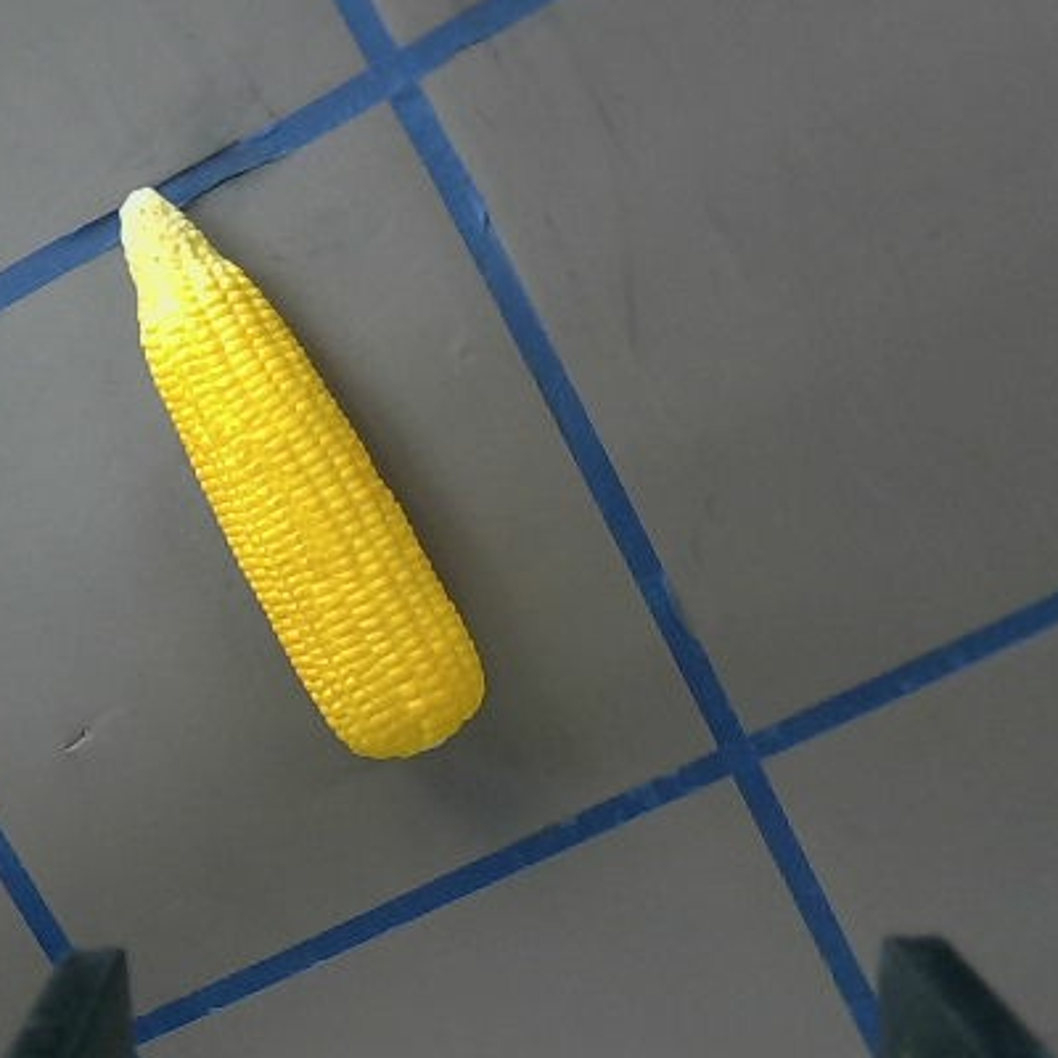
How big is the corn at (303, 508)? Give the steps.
Physical span ≈ 18.1 cm
Edge pixels: (132, 196), (432, 744)
Span in the image = √((432 − 132)² + (744 − 196)²) = 625 px
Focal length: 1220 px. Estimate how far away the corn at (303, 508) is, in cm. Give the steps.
Distance = focal length × physical span / span in the image = 1220 × 18.1 / 625 = 35.3 cm
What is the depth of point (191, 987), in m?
0.425
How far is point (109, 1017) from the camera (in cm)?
13.6
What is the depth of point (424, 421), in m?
0.386
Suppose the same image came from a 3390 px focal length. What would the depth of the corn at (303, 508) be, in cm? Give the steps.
Distance = focal length × physical span / span in the image = 3390 × 18.1 / 625 = 98.2 cm
